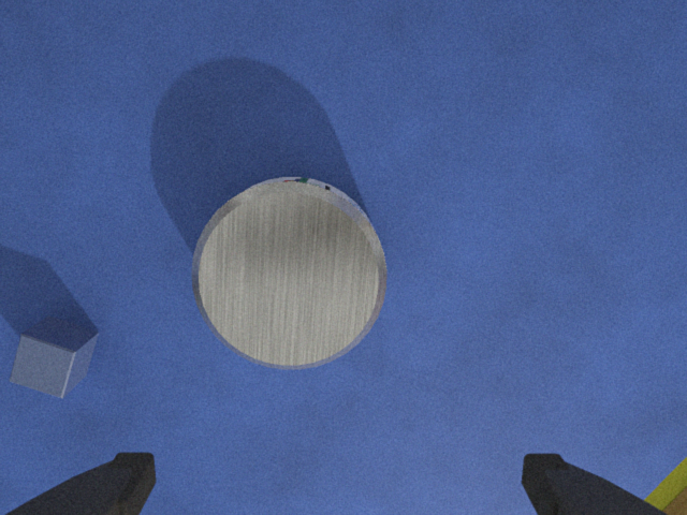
Prompt: So how far away from us is the block at (53, 356) in this picture, in meters? Leave out the unit.
Response: 0.238

Prompt: Compute the depth of the can at (289, 274) in camera coordinates. [meters] Leave out the unit.
Response: 0.221

Prompt: Is the surface at (360, 304) at a shallower depth than the surface at (264, 411)? Write 1 for yes and 0 for no.
Response: 1

Prompt: What's the length of the vector from the block at (53, 356) to the surface at (157, 362), in meters? Leave out the unit.
Response: 0.048

Prompt: Find which of the surface at (157, 362) and the surface at (307, 13) lies farther from the camera.
Response: surface at (157, 362)

Prompt: Need depth of the surface at (10, 197) from the camera. [meters] Leave out the unit.
Response: 0.246

